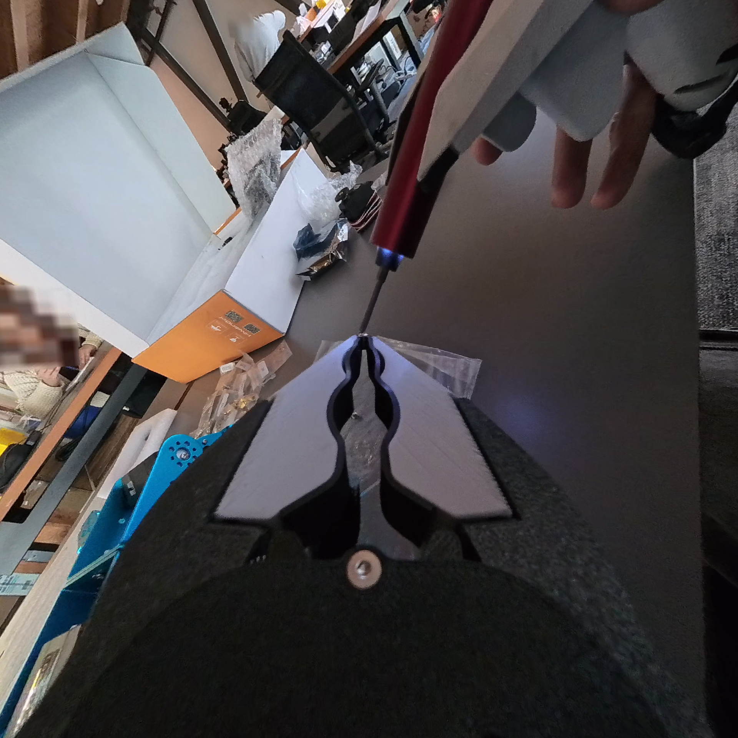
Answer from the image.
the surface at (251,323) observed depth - 36 cm
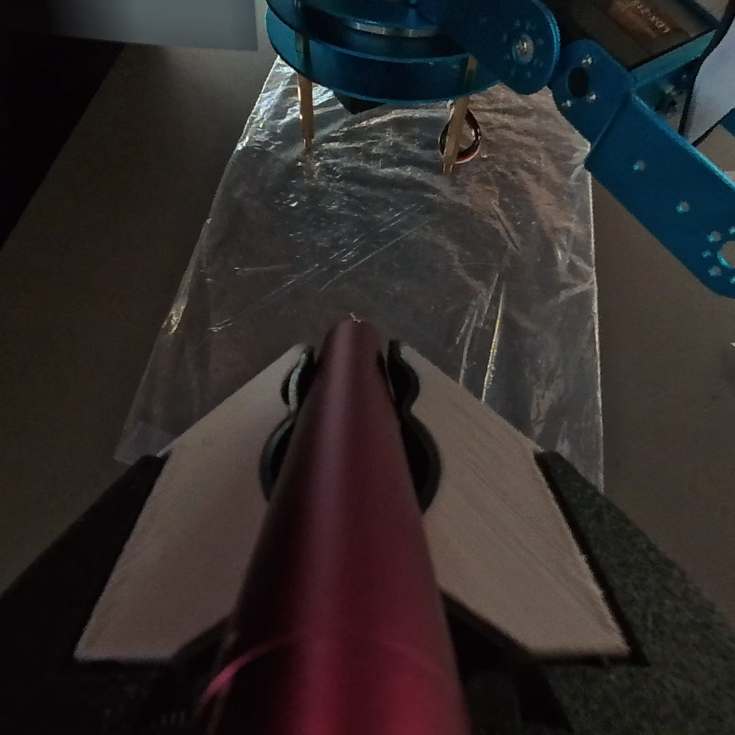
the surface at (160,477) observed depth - 9 cm
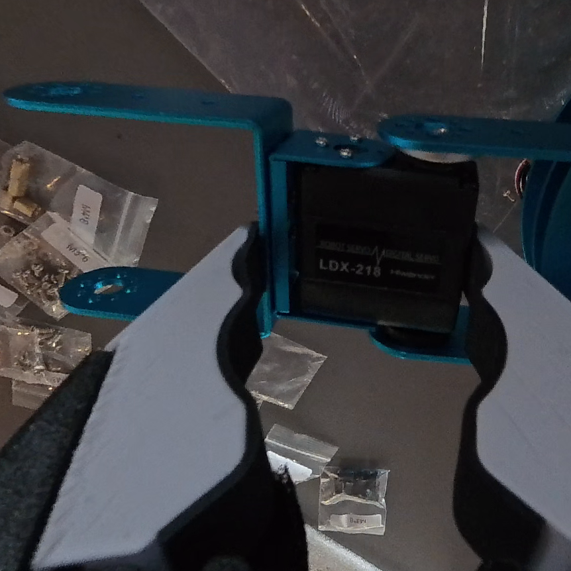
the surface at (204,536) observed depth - 7 cm
